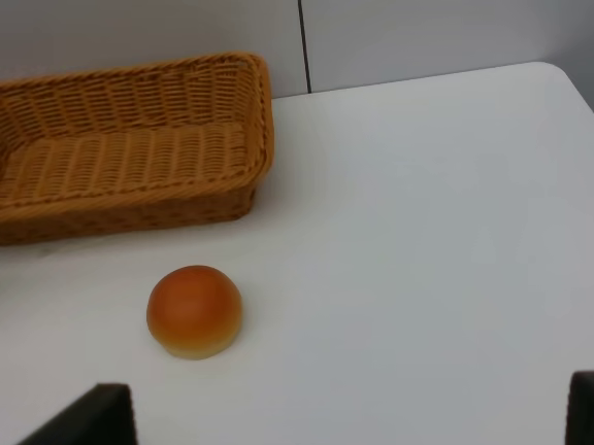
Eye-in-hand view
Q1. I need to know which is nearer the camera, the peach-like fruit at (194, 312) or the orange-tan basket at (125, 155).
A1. peach-like fruit

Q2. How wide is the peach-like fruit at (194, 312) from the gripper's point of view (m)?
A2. 0.066

